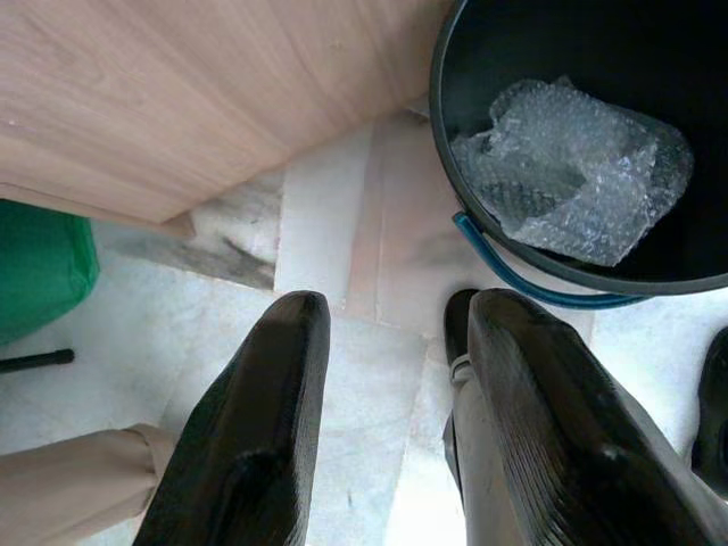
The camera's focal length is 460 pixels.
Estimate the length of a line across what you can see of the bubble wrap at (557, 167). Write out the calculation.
Actual size: about 19.1 cm
Edge pixels: (481, 132), (663, 216)
Size in pixels = sqrt((663 - 481)^2 + (216 - 132)^2) = 200 px
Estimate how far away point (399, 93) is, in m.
0.504
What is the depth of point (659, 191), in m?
0.426
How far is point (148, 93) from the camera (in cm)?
35.5
